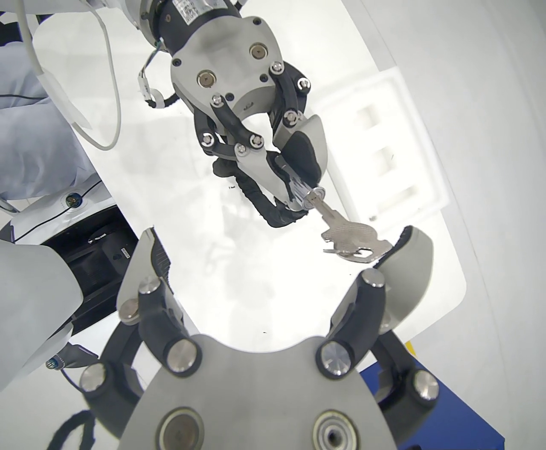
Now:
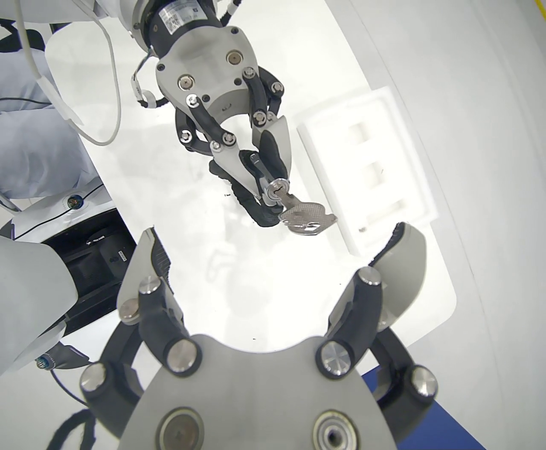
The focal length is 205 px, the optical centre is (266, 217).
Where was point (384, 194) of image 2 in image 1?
[394, 181]
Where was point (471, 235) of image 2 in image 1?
[476, 220]
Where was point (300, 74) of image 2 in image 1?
[304, 55]
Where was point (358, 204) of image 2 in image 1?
[368, 192]
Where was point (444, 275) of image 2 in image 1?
[455, 262]
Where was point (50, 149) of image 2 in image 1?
[44, 146]
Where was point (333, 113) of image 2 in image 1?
[340, 96]
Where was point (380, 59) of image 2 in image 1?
[381, 40]
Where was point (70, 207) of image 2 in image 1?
[68, 206]
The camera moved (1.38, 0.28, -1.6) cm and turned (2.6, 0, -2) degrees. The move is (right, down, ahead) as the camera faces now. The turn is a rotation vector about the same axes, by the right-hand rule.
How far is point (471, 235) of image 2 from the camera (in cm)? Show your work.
In image 1: (476, 220)
Lens distortion: too large to triangulate
Depth ≈ 115.2 cm
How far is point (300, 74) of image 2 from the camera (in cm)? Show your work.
In image 1: (304, 55)
Lens distortion: too large to triangulate
Depth ≈ 42.8 cm
